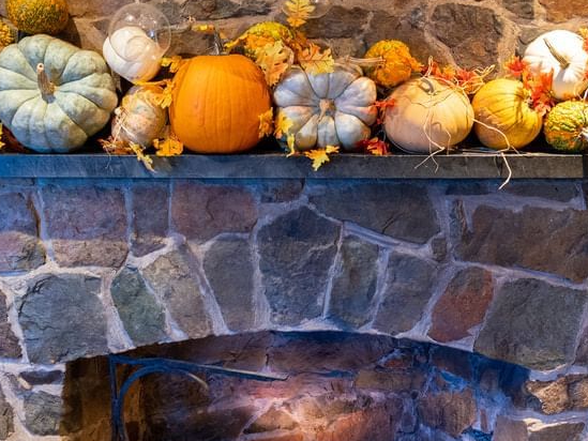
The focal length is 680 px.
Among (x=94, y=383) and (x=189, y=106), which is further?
(x=94, y=383)

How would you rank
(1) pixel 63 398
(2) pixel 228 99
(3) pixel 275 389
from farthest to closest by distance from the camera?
(3) pixel 275 389 > (1) pixel 63 398 > (2) pixel 228 99

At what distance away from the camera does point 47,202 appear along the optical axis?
2.38m

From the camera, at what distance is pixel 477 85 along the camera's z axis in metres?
2.25

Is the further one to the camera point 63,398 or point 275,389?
point 275,389

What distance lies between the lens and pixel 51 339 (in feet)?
8.11

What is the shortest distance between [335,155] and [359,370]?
127cm

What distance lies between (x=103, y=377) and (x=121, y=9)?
1.47 m

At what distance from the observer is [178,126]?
2158 mm

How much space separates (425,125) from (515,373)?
108 cm

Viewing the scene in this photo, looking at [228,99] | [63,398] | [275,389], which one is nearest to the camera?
[228,99]

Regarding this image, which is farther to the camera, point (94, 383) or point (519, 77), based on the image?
point (94, 383)

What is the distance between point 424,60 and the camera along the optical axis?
250 cm

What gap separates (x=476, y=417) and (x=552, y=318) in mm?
589

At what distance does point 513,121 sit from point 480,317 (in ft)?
2.40

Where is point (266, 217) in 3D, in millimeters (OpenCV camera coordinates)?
(-99, -12, 2371)

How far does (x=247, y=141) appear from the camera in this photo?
217 cm

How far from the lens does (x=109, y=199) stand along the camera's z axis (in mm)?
2359

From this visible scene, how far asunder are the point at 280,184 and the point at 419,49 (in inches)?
29.2

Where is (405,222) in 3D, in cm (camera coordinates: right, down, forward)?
(39, 0, 237)

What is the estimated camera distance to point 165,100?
2.16 meters

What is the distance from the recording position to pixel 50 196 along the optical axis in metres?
2.37

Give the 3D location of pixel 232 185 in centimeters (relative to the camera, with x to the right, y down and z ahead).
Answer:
(-21, -12, 234)
